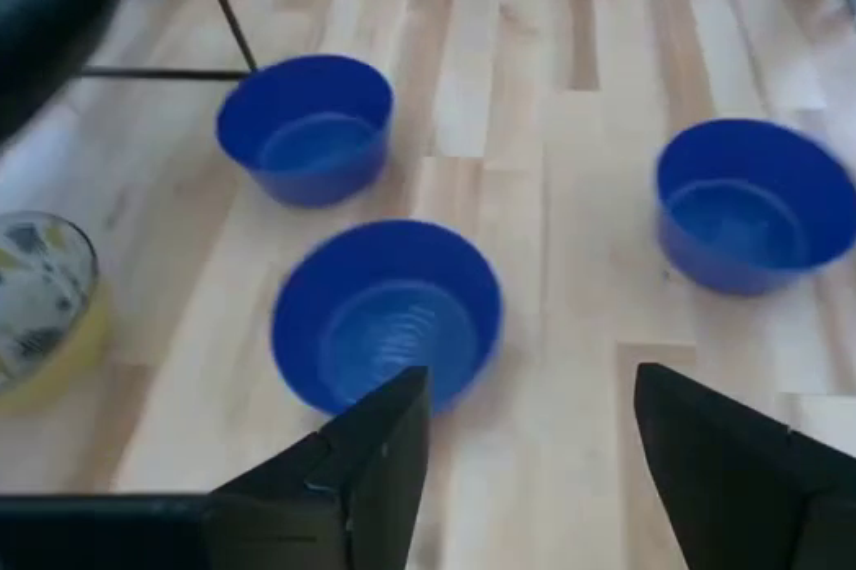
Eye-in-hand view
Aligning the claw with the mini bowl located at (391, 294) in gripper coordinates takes 71 millimetres left and 53 millimetres down.
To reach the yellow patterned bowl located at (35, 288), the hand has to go left.
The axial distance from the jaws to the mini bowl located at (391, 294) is 209 millimetres.
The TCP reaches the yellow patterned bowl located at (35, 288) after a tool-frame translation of 290 millimetres left, 48 millimetres down and 206 millimetres forward.
